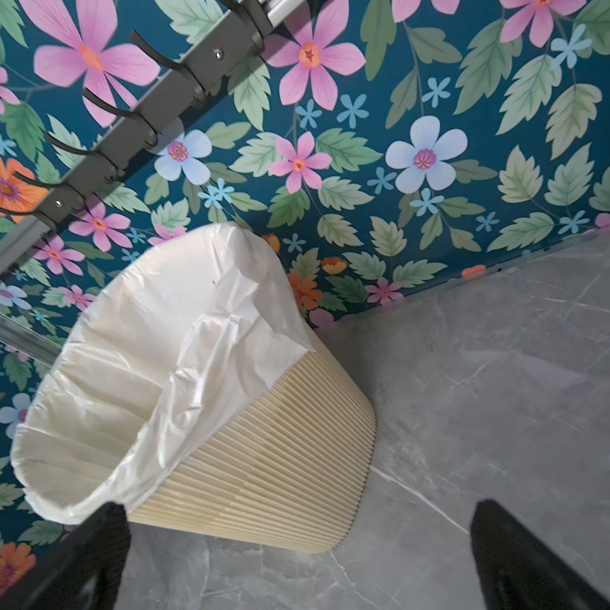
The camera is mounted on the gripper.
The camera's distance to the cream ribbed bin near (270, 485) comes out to 31.4cm.
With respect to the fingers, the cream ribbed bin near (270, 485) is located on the left.
